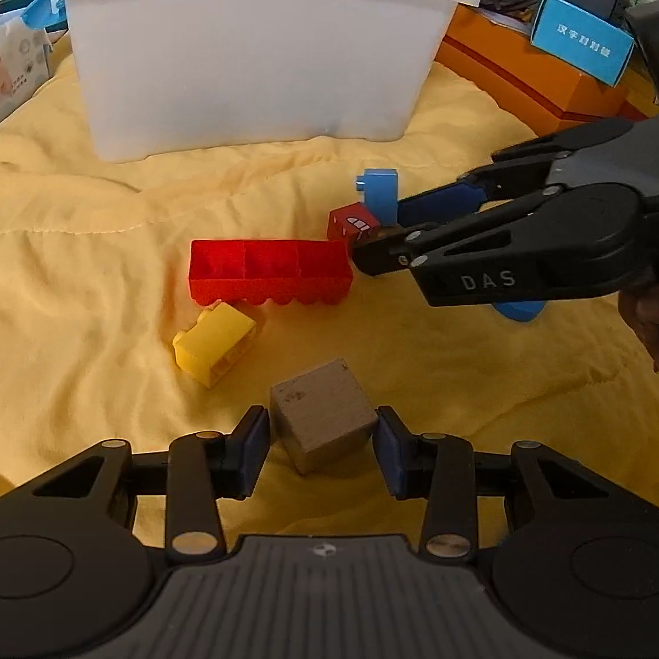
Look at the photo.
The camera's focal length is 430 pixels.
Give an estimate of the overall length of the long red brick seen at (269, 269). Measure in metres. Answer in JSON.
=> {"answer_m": 0.074}
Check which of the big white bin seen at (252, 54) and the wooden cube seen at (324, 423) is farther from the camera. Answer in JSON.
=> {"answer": "big white bin"}
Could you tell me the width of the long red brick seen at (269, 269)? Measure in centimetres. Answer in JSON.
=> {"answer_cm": 2.8}
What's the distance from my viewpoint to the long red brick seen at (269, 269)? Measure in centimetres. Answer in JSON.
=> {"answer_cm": 18.7}
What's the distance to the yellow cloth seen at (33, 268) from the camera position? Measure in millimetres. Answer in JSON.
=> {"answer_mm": 185}
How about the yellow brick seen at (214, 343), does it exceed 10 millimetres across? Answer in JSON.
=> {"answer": true}
